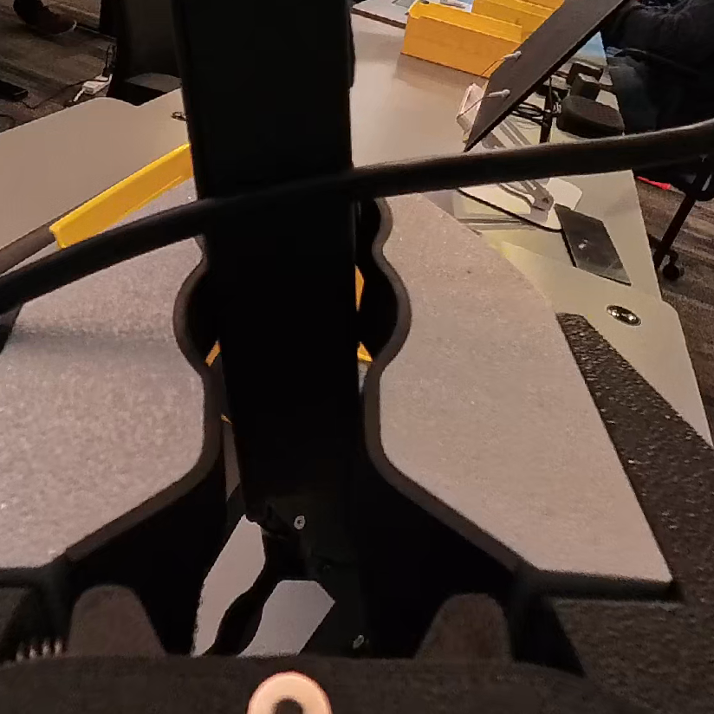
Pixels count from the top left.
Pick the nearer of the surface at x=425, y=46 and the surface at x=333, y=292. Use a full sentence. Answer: Comparing how far the surface at x=425, y=46 and the surface at x=333, y=292 are from the camera, the nearer is the surface at x=333, y=292.
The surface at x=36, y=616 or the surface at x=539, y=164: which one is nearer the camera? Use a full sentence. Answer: When the surface at x=36, y=616 and the surface at x=539, y=164 are compared by distance to the camera, the closer is the surface at x=36, y=616.
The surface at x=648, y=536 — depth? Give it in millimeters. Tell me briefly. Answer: The depth of the surface at x=648, y=536 is 73mm.
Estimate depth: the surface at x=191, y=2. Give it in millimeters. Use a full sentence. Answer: Looking through the camera, the surface at x=191, y=2 is about 73mm away.
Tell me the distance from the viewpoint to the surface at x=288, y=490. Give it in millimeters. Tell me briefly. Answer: Measured from the camera, the surface at x=288, y=490 is 124mm away.
